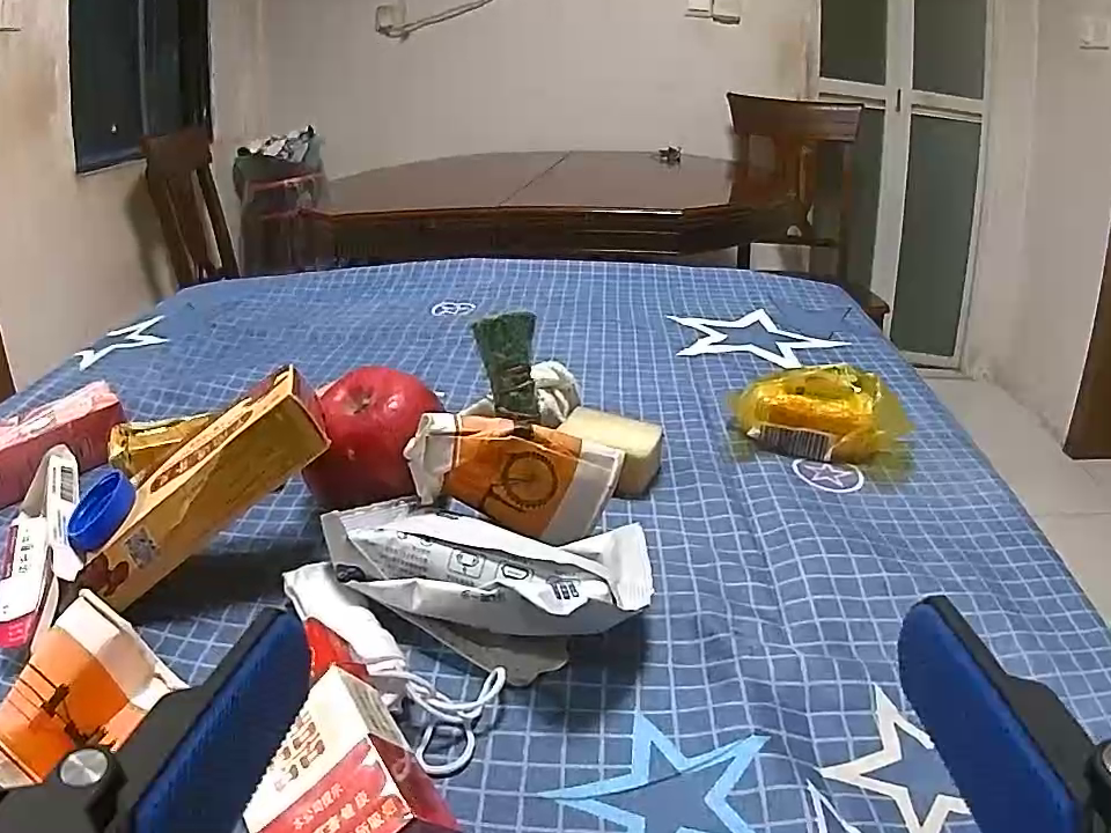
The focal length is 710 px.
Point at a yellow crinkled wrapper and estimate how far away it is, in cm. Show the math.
Position in the image: (836, 412)
Endpoints: (814, 460), (827, 366)
Size in the image = sqrt((827 - 814)^2 + (460 - 366)^2) = 95 px
Physical size: about 5.7 cm
Distance = focal length * physical size / size in the image = 710 * 5.7 / 95 = 42.6 cm
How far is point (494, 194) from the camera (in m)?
1.278
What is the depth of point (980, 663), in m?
0.084
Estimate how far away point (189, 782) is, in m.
0.065
